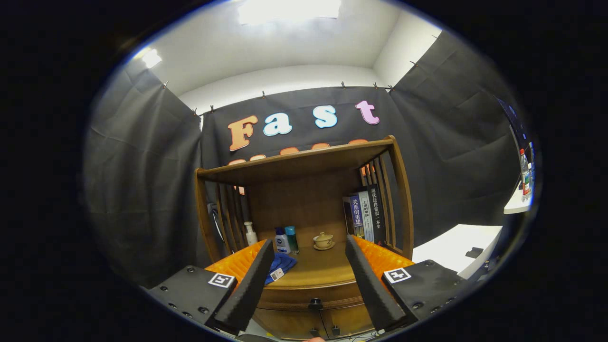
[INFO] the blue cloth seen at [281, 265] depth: 410 mm
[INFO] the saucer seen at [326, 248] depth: 594 mm
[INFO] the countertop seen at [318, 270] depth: 420 mm
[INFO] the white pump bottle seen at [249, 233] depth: 595 mm
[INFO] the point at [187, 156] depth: 1046 mm
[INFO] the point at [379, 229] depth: 498 mm
